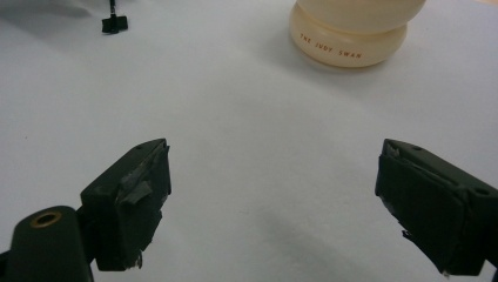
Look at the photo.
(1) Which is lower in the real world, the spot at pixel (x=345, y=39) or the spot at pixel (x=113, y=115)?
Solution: It's the spot at pixel (x=113, y=115).
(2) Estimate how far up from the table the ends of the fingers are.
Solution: The tips are 0.055 meters up.
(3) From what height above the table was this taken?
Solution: The camera is at 0.152 meters.
